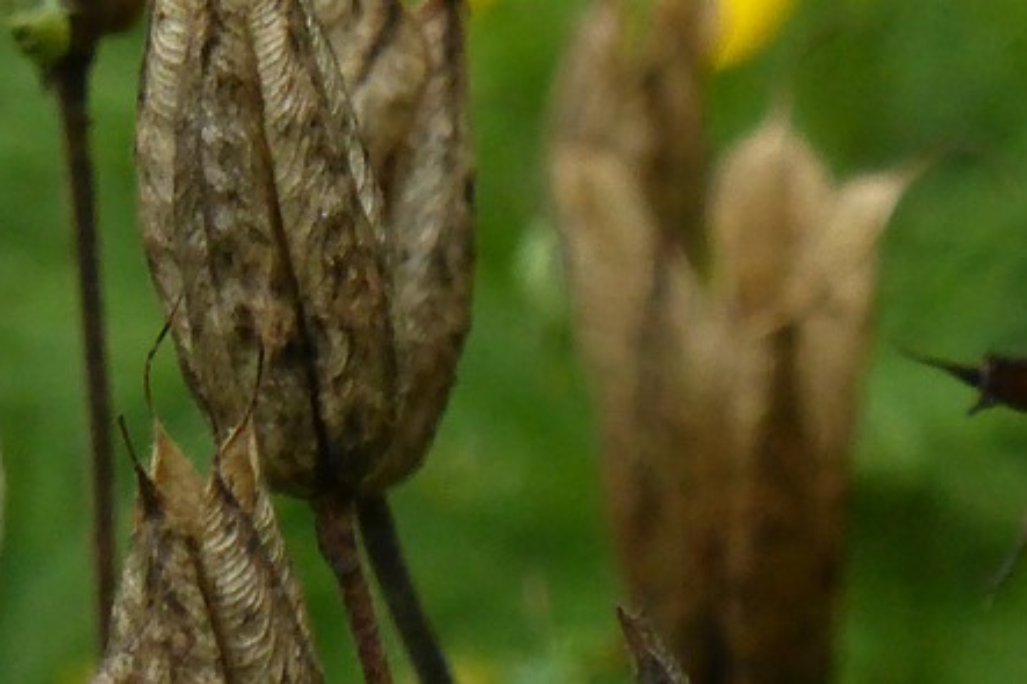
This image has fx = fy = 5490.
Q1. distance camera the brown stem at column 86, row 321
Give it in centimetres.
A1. 20.3 centimeters

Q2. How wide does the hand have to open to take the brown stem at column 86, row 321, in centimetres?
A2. 0.1 centimeters

